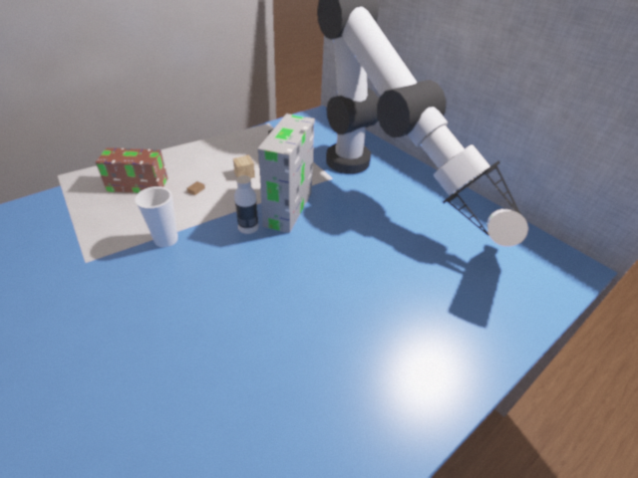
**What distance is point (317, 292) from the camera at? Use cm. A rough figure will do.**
76 cm.

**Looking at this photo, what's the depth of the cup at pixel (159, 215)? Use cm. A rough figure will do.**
77 cm.

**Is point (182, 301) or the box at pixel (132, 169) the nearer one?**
Point (182, 301).

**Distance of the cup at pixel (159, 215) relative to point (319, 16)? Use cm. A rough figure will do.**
57 cm.

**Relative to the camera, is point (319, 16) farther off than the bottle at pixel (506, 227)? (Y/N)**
Y.

